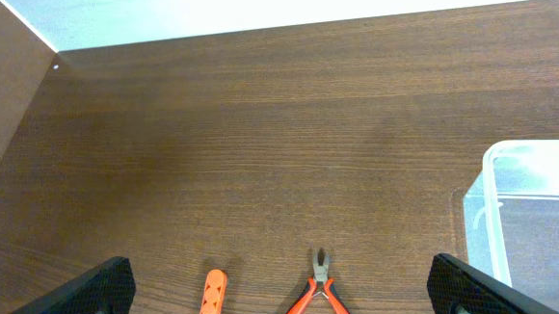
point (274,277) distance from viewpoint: 33.3 cm
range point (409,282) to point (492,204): 11.9 cm
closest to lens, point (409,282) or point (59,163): point (409,282)
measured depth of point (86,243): 40.2 cm
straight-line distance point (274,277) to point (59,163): 37.7 cm
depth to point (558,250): 28.6 cm
